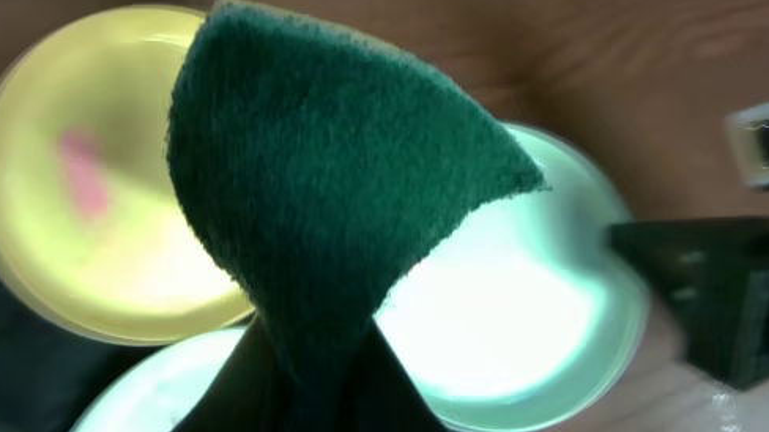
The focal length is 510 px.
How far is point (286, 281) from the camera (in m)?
0.071
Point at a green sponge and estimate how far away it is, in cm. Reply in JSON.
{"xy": [338, 156], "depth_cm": 7.0}
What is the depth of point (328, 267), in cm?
7.1
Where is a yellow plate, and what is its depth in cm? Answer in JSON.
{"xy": [93, 251], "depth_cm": 27.7}
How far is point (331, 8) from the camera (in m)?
0.385
